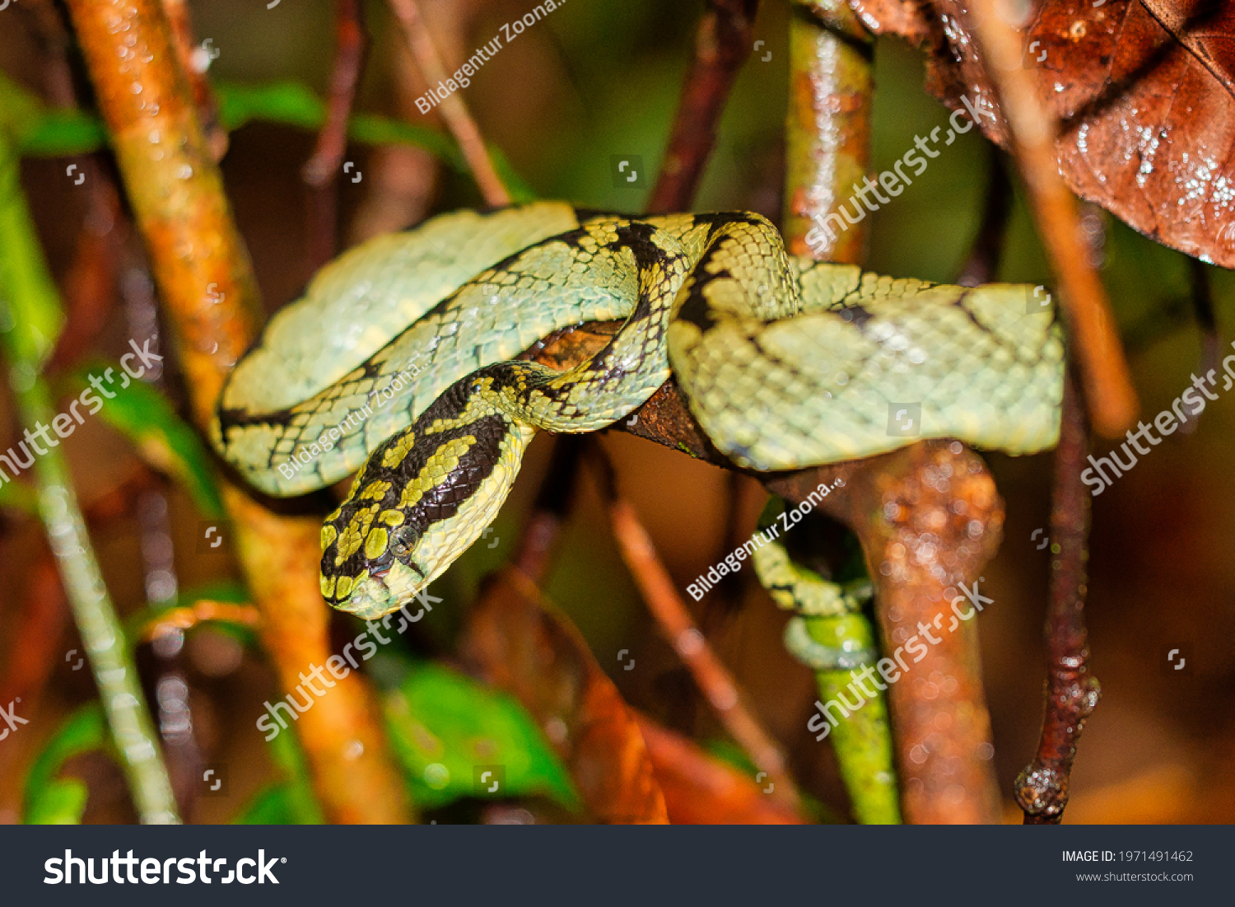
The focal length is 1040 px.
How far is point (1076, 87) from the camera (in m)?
0.26
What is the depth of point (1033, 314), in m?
0.27
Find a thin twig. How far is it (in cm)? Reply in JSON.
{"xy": [1064, 627], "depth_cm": 21.6}
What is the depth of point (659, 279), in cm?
30.6
